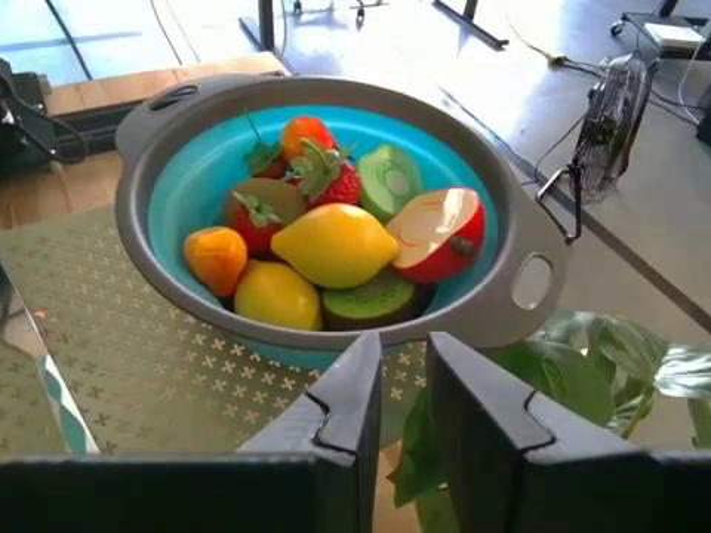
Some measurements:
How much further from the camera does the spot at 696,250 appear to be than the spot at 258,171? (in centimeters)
Around 156.0 cm.

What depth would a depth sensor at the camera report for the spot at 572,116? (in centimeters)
Around 247.2 cm.

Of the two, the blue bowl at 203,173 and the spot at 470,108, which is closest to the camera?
The blue bowl at 203,173.

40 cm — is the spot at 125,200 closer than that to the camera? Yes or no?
Yes.

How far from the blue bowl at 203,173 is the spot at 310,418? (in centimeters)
Around 23.8 cm.

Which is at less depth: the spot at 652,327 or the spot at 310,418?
The spot at 310,418.

